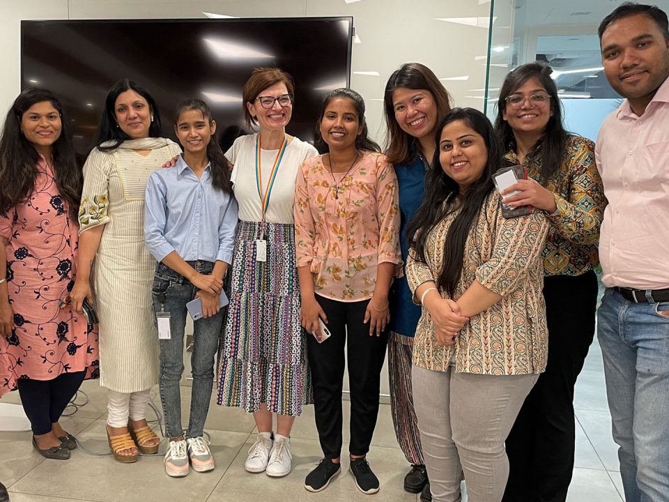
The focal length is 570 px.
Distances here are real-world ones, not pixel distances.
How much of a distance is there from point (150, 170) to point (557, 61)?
1.76 m

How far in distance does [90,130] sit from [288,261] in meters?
1.86

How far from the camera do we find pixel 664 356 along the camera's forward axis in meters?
1.60

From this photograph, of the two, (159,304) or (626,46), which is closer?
(626,46)

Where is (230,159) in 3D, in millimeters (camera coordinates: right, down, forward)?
(-472, -414, 2558)

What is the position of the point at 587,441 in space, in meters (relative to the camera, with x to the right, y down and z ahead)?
(1.23, 0.93, 2.88)

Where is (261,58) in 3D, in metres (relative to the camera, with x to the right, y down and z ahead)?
(-0.42, -1.11, 3.28)

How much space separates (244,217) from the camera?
244 cm

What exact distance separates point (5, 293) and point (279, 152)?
53.4 inches

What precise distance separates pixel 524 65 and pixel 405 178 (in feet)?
1.86

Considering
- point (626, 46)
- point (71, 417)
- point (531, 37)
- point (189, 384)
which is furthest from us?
point (189, 384)

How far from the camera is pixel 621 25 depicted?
5.35 feet

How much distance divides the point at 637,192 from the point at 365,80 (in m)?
1.99

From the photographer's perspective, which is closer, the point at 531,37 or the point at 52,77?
the point at 531,37

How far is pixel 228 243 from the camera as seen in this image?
8.08ft

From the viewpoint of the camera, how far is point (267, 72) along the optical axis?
2.34 m

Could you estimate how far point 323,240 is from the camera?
2.28m

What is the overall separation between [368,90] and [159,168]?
1.40m

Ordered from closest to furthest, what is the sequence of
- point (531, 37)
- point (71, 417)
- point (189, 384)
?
point (531, 37) → point (71, 417) → point (189, 384)

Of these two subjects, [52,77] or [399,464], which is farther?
[52,77]

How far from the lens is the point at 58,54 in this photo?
3390mm

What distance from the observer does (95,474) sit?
2494 millimetres

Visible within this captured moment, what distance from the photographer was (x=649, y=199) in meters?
1.62
